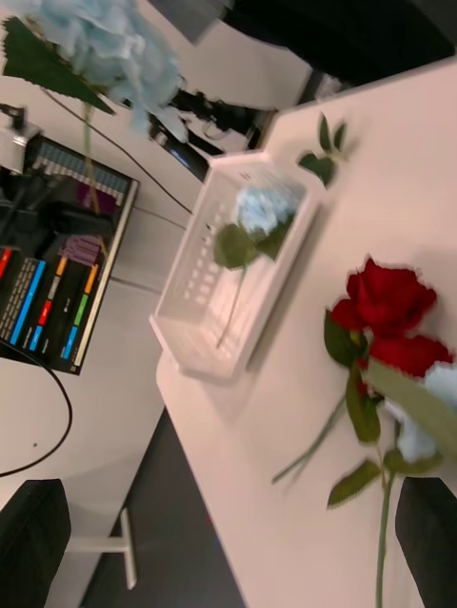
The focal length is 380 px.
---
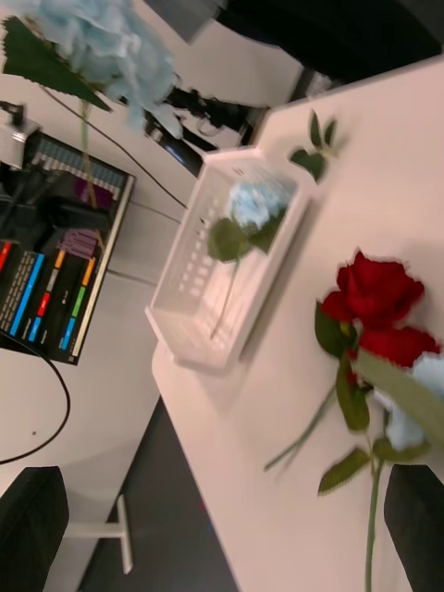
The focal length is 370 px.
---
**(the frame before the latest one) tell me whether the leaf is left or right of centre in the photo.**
right

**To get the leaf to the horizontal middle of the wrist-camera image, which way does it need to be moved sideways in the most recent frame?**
left

